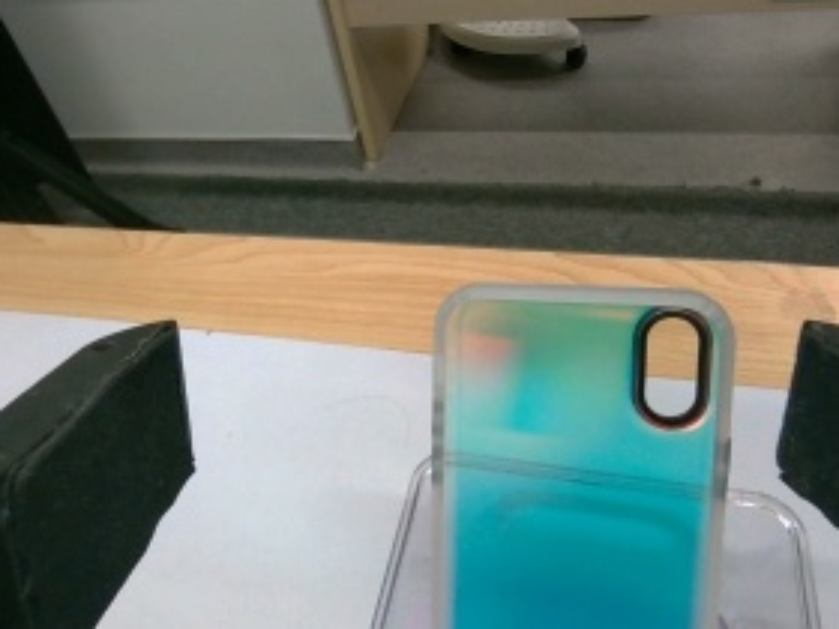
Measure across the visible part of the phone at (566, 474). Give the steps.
Real span ≈ 7.4 cm
Opposite edges: (435, 474), (726, 474)
Span in the image = 726 - 435 = 291 px
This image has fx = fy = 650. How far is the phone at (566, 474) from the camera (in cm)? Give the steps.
Depth = focal length * real span / span in the image = 650 * 7.4 / 291 = 16.5 cm
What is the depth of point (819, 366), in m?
0.086
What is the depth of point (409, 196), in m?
1.469
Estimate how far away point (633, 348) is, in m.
0.163
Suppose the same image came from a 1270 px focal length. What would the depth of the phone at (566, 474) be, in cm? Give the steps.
Depth = focal length * real span / span in the image = 1270 * 7.4 / 291 = 32.3 cm
